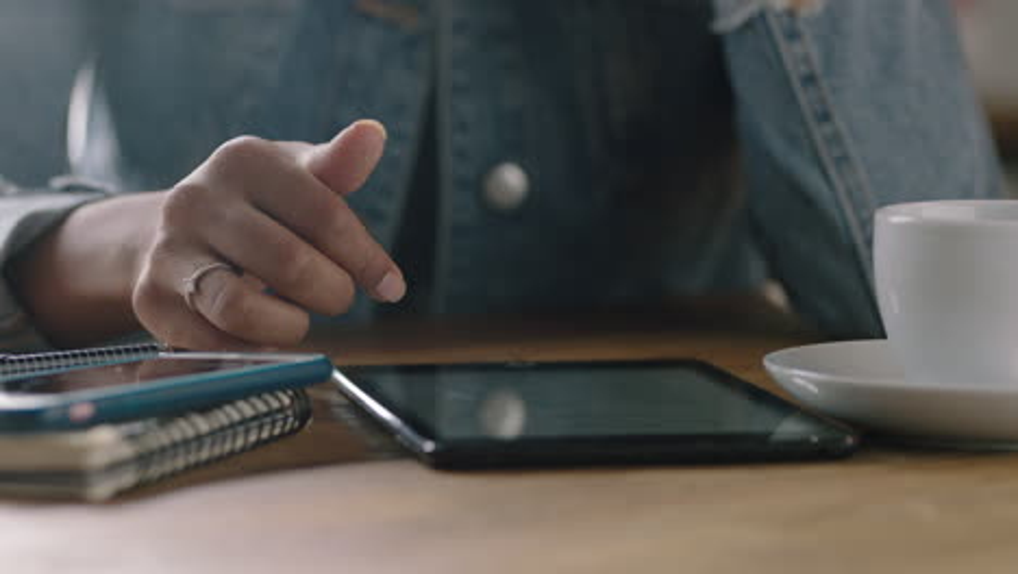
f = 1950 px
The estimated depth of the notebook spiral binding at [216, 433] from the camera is 773 millimeters.
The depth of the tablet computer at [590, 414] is 843 millimeters.
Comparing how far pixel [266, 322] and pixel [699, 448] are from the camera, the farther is pixel [266, 322].
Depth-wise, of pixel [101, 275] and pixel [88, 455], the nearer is pixel [88, 455].
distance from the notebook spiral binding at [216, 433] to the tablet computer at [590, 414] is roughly 167 millimeters
